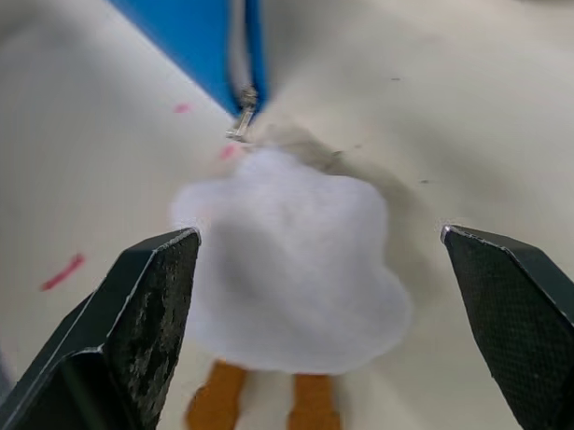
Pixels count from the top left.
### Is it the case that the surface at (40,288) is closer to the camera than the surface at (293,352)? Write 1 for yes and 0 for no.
0

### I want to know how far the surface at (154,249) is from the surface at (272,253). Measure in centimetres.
4.4

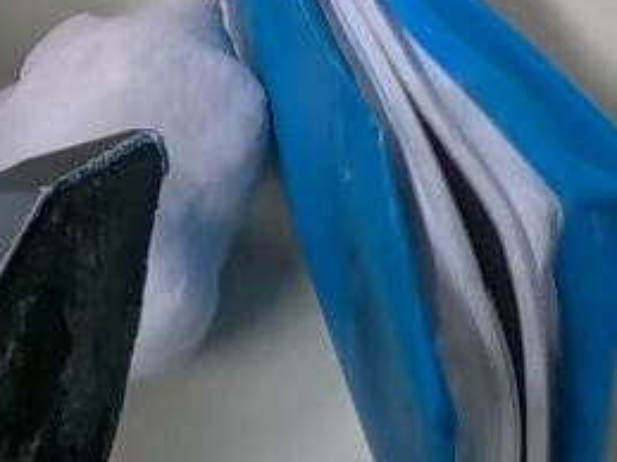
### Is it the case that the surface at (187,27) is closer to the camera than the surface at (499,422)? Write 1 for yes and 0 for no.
0

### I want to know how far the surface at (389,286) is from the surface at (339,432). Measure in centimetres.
6.2

